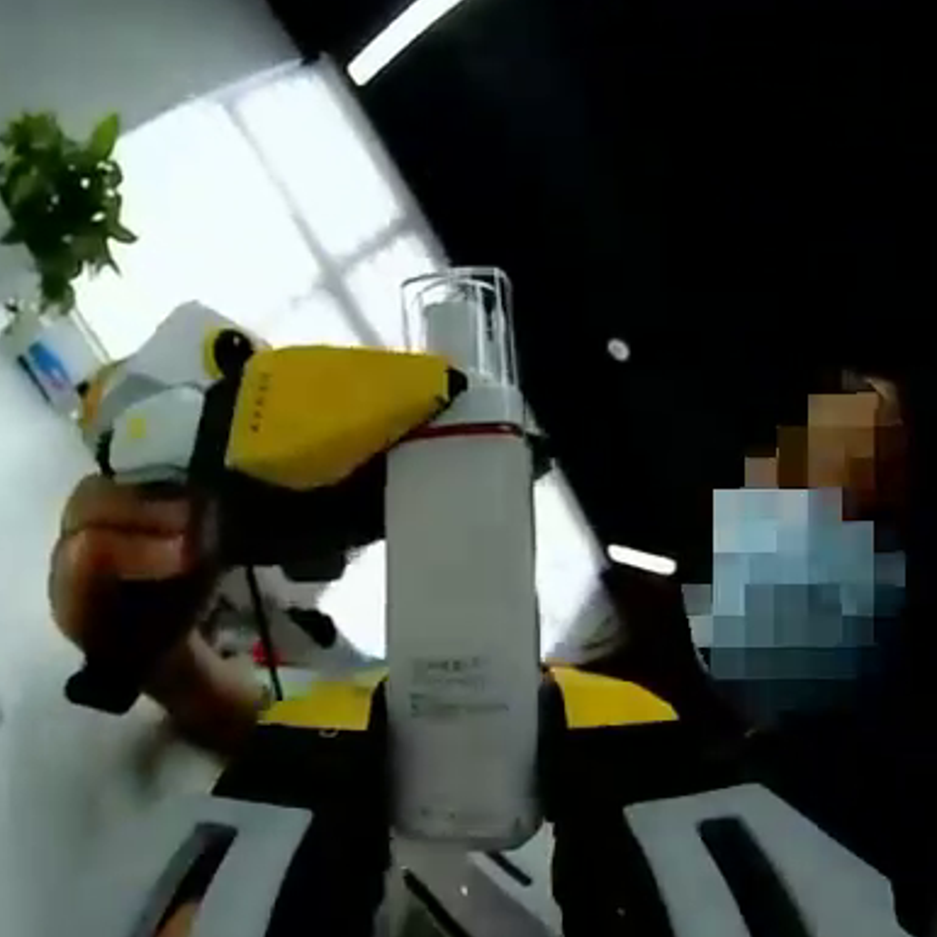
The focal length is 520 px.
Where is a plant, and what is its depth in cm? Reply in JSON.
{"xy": [57, 183], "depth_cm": 57.6}
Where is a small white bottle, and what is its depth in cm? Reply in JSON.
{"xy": [463, 682], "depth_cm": 8.8}
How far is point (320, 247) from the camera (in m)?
2.490
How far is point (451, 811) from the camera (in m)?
0.078
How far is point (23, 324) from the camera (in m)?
0.647
